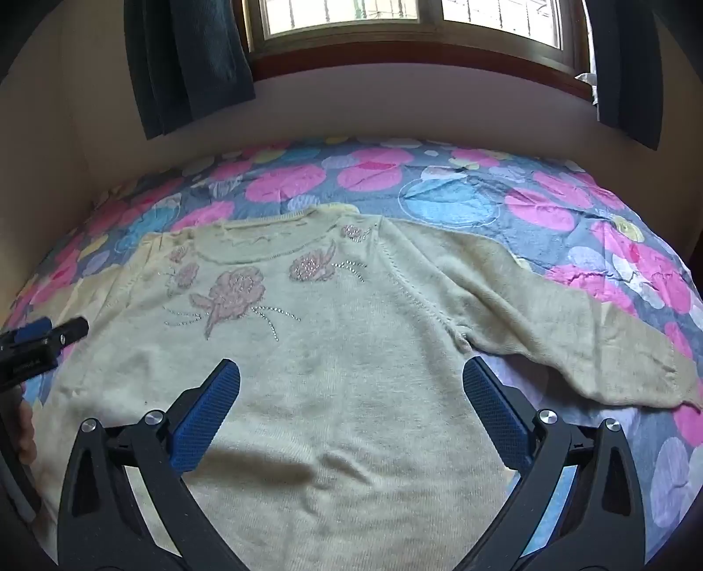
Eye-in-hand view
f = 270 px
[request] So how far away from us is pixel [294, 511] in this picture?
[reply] Somewhere near 0.115 metres.
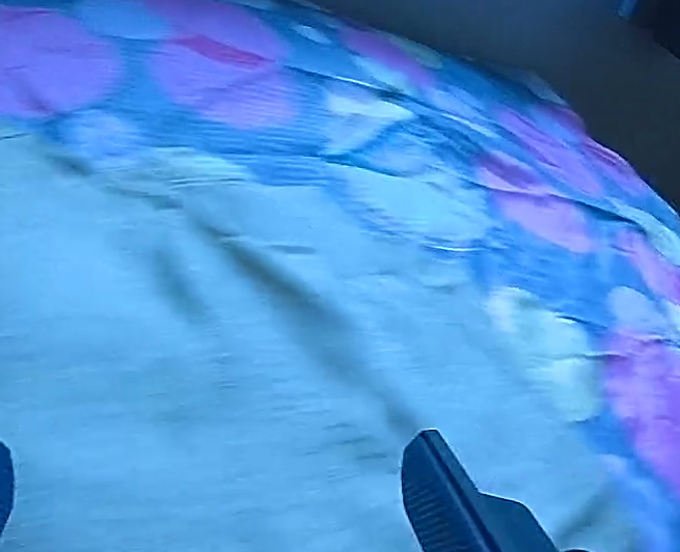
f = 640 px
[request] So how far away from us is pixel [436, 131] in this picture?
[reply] Somewhere near 0.576 metres.
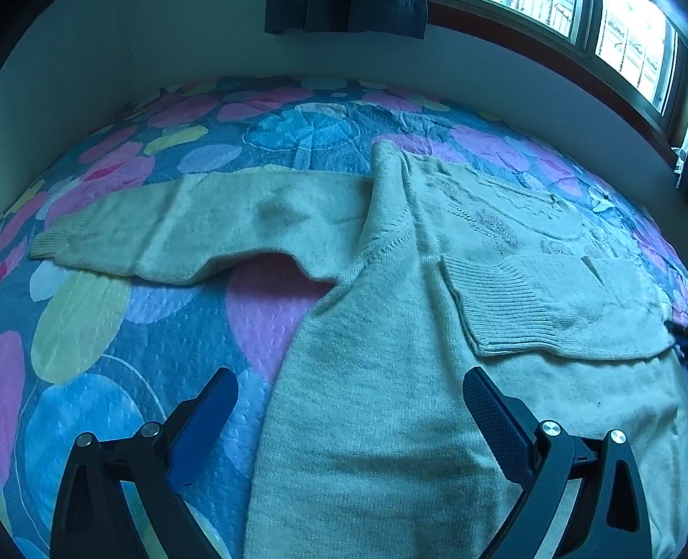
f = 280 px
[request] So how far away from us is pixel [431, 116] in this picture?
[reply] Somewhere near 0.449 metres.
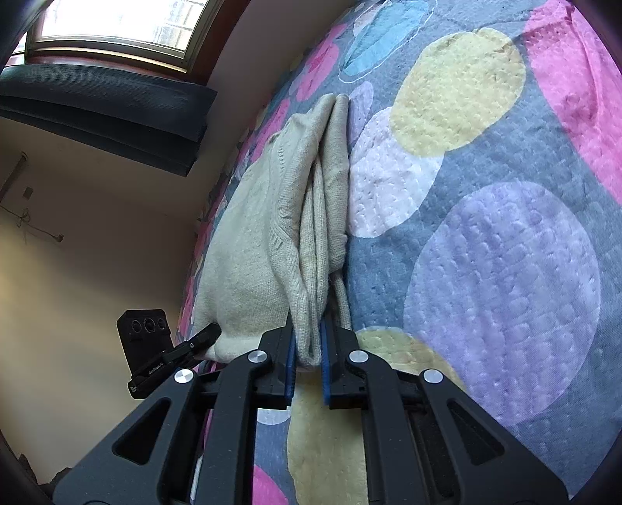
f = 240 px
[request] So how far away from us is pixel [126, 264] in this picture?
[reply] Somewhere near 1.060 metres.
